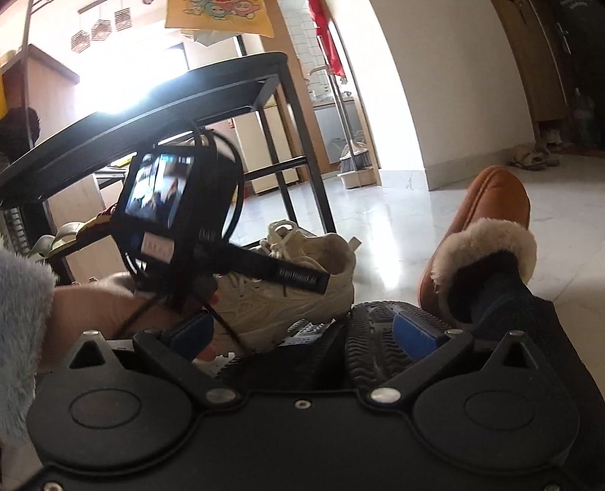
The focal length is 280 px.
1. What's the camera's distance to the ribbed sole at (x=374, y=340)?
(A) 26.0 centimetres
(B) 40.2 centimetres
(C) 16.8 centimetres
(A)
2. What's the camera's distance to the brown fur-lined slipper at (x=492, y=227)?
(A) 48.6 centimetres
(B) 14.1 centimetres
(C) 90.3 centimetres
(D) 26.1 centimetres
(D)
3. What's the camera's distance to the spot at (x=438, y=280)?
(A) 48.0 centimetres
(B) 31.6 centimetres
(B)
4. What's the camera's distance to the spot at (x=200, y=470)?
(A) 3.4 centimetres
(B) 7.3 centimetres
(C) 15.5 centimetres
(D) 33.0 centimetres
(A)
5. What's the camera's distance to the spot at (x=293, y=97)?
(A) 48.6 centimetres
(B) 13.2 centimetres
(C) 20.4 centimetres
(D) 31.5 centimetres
(A)
